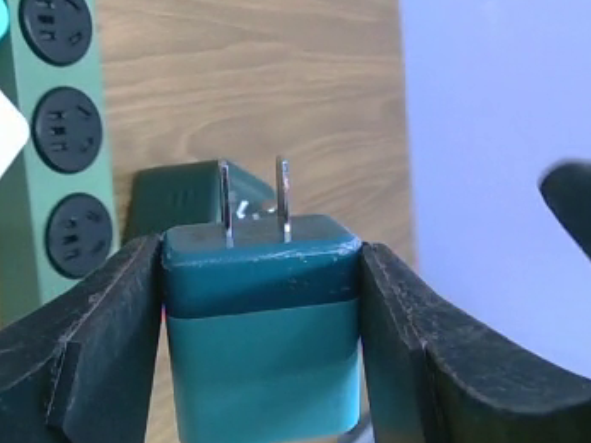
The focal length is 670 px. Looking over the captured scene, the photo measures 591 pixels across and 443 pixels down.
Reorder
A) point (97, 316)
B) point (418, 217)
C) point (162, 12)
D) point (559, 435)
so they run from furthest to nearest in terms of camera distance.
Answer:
point (418, 217) > point (162, 12) > point (97, 316) > point (559, 435)

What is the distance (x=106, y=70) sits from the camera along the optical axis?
32.9cm

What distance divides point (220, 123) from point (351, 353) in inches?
11.50

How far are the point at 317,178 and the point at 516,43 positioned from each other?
0.932 feet

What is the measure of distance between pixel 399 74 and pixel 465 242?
198 millimetres

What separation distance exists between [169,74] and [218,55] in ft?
0.17

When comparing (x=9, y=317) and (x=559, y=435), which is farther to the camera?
(x=9, y=317)

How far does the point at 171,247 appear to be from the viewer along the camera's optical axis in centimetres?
13.6

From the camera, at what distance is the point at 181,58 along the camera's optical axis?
0.38 meters

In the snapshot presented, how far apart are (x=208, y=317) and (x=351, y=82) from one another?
475 mm

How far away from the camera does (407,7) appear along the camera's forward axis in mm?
705

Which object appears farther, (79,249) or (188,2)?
(188,2)

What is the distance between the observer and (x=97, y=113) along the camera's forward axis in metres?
0.28

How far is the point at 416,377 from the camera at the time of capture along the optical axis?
0.08 meters

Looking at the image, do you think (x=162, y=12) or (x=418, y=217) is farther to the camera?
(x=418, y=217)

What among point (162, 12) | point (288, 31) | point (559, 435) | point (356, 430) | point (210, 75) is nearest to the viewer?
point (559, 435)

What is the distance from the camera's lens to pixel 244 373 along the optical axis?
13.8cm

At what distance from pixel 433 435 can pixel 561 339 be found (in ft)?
2.28

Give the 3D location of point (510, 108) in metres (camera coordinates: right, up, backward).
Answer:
(0.220, 0.117, -0.679)

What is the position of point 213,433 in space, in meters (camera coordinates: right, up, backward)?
(-0.017, -0.044, -0.140)

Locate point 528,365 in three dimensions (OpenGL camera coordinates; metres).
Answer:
(0.028, -0.017, -0.081)

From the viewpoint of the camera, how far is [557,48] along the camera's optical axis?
0.65 m

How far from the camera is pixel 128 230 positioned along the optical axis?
1.112 feet
